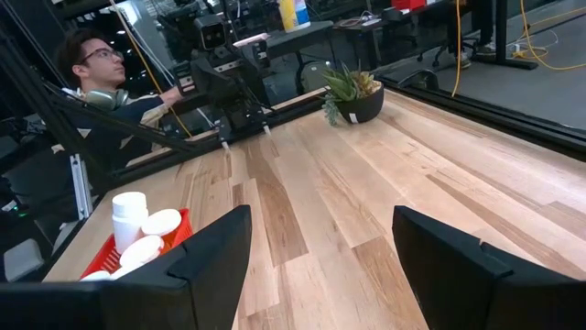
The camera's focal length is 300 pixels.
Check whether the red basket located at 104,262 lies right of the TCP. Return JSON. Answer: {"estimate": false}
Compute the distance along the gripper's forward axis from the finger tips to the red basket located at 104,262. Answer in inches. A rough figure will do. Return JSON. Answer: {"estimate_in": 8}
